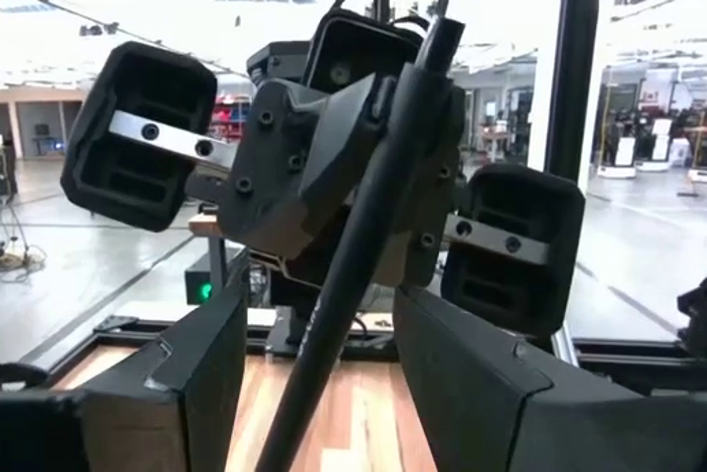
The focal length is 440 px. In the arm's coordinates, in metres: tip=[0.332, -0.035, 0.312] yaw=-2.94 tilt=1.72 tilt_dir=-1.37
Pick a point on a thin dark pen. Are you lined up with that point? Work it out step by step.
Thin dark pen: at (361, 214)
Spot straight below the gripper: (329, 306)
Offset right in the picture ≈ 0.007 m
Offset up in the picture ≈ -0.006 m (as if seen from straight overhead; perspective puts the point's pixel above the landing spot)
Picture right, in the arm's axes = (cos(yaw), sin(yaw)) = (cos(-2.94), sin(-2.94)) = (-0.980, -0.200)
Picture up, in the arm's axes = (-sin(yaw), cos(yaw)) = (0.200, -0.980)
Move = offset right × picture right + offset up × picture up = 0.007 × (-0.980, -0.200) + (-0.006) × (0.200, -0.980) = (-0.008, 0.004) m
Goal = tip + move = (0.332, -0.035) + (-0.008, 0.004) = (0.324, -0.031) m
Length of the move = √((-0.008)² + 0.004²) = 0.009 m
Lined up (within 0.02 m)? 0.009 < 0.02, so yes
